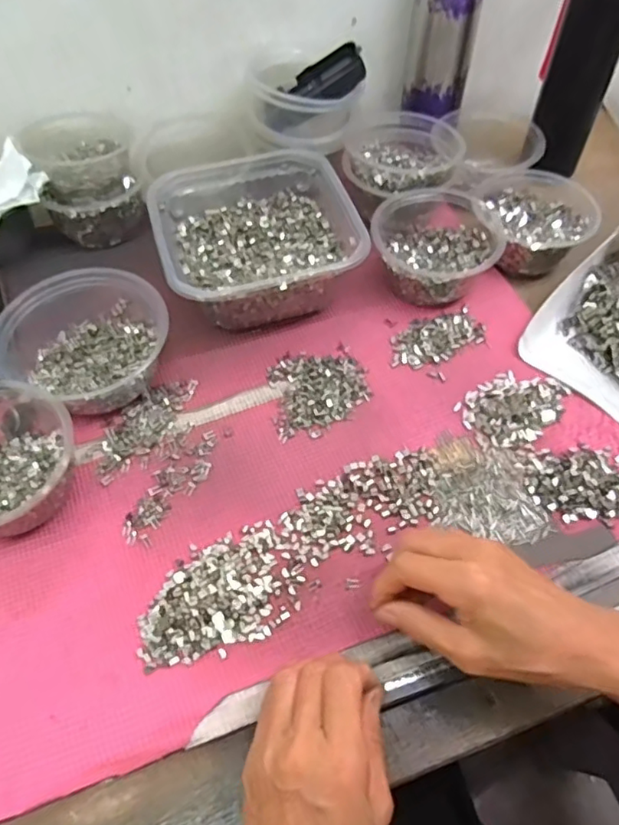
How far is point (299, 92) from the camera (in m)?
0.554
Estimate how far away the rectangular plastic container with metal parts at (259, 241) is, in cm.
54.1
